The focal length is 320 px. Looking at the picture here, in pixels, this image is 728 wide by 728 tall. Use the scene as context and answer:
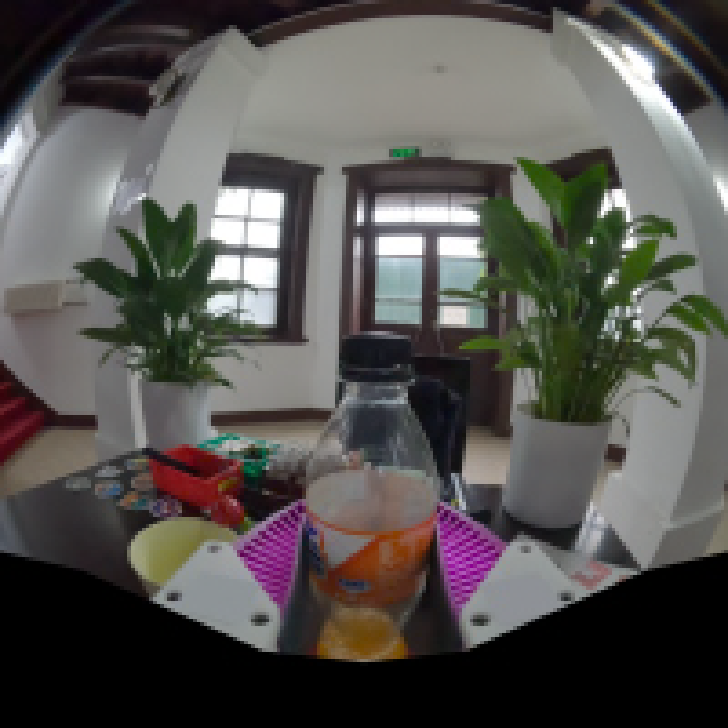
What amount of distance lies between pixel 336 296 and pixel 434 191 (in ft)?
5.742

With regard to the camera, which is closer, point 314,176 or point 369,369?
point 369,369

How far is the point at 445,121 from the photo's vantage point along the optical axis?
245.3 centimetres

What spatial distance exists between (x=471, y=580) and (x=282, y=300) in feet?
11.900

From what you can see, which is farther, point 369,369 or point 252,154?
point 252,154

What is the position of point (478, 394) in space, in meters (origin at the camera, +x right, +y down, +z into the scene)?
(1.308, 0.347, 3.460)

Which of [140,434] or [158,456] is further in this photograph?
[140,434]

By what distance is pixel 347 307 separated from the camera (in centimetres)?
335.7

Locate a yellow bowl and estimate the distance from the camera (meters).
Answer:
(176,544), 0.198 meters

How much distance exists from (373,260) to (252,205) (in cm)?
157.0

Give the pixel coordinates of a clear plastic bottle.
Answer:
[373, 449]

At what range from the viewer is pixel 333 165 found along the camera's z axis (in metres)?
3.206

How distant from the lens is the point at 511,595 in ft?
0.201

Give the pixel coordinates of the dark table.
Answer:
(67, 533)

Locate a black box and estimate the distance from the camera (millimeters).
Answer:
(456,376), 956 millimeters

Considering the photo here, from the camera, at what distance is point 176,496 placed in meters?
0.398

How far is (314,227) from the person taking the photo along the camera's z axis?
335.1 cm

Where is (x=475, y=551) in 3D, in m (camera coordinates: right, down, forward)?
(0.038, 0.064, 0.091)

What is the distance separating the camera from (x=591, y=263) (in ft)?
1.205

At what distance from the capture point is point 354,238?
10.762 feet

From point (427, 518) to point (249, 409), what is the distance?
3.405 meters
